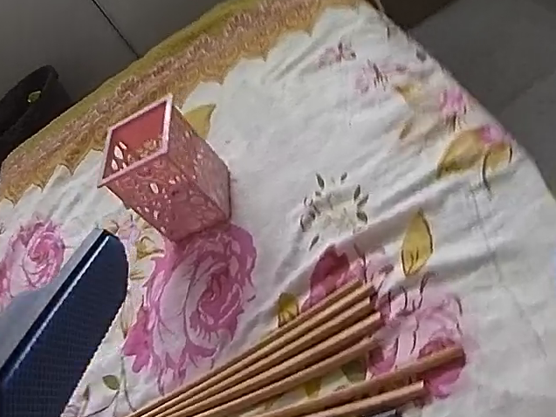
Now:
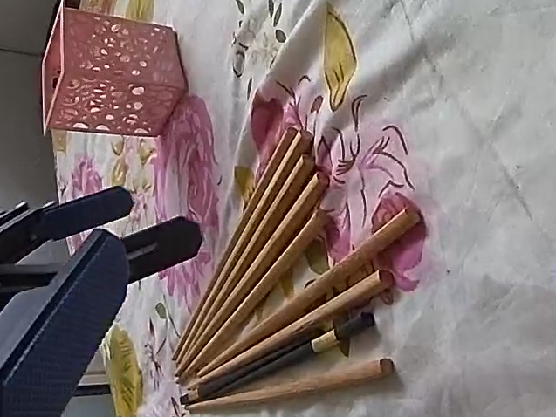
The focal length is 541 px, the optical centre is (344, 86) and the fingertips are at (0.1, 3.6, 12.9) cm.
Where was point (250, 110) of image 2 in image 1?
[316, 258]
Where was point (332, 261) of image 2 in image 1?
[370, 375]
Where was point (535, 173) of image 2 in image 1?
out of view
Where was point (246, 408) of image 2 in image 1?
out of view
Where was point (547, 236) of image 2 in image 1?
out of view
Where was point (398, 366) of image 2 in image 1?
out of view
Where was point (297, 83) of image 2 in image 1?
[370, 251]
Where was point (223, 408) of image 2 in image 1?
out of view
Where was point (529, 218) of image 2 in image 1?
[546, 360]
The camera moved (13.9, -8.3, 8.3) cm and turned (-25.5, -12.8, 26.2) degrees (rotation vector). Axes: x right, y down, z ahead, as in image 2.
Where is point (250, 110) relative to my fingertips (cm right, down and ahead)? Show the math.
Same point in image 1: (316, 258)
Lens distortion: small
Without the rotation = (316, 258) rotated by (25.5, 12.8, -26.2) degrees = (458, -13)
Disparity in x = 458 - 250 = 208 px
Pixels from centre = 458 - 344 = 114 px
Depth = (focal length · move right - pixels from centre · move ahead) / disparity = (541 · 13.9 - 114 · 8.3) / 208 = (7519.9 - 946.2) / 208 = 6573.7 / 208 = 31.6 cm
Right of the camera = (x - centre x) · depth / focal length = (250 - 344) · 31.6 / 541 = -5.5 cm
Down from the camera = (y - centre y) · depth / focal length = (110 - 86) · 31.6 / 541 = 1.4 cm
From the fingertips = (right, down, depth) - fingertips = (-5.5, 1.4, 31.6) - (0.1, 3.6, 12.9) = (-5.6, -2.2, 18.7) cm
Is that point where the fingertips would close? no
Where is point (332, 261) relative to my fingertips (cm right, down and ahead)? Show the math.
Same point in image 1: (370, 375)
Lens distortion: too large to triangulate
Estimated depth ≈ 24.6 cm
Right of the camera ≈ -0.6 cm
Down from the camera ≈ 8.3 cm
From the fingertips = (right, down, depth) - fingertips = (-0.6, 8.3, 24.6) - (0.1, 3.6, 12.9) = (-0.7, 4.7, 11.7) cm
Is that point where the fingertips would close? no
